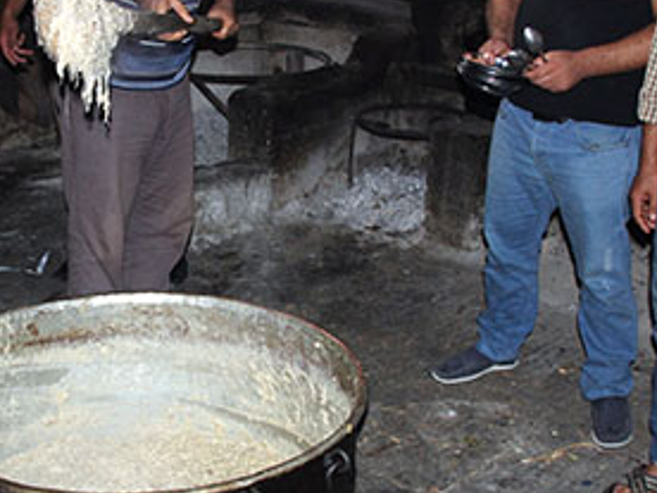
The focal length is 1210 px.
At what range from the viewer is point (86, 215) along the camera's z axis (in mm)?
4395

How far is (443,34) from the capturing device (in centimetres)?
686

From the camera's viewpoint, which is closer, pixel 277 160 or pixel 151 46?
pixel 151 46

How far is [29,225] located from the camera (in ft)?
21.0

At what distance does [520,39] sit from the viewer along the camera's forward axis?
4357 mm

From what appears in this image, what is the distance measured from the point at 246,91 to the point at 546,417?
272cm

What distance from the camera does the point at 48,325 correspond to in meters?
3.34

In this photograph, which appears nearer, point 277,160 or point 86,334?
point 86,334

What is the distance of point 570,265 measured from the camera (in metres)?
5.79

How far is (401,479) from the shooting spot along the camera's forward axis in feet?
13.6

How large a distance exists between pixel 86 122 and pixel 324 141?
8.62 feet

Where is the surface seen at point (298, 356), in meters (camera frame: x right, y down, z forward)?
(-0.08, 0.30, 3.30)

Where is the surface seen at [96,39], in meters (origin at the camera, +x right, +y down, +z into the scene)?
(-0.73, -0.65, 3.78)

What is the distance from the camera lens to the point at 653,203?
12.9 ft

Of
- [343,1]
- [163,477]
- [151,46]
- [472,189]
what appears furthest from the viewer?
[343,1]

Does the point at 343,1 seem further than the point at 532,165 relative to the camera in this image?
Yes

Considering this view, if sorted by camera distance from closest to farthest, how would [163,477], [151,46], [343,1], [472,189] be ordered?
[163,477] < [151,46] < [472,189] < [343,1]

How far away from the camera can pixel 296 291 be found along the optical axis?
18.7 ft

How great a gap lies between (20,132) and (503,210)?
14.3 feet

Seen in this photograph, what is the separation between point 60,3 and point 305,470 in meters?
1.77

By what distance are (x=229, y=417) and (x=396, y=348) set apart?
168 cm

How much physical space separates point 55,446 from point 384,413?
1.49 metres

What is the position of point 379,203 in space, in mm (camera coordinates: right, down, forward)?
(278, -237, 6687)
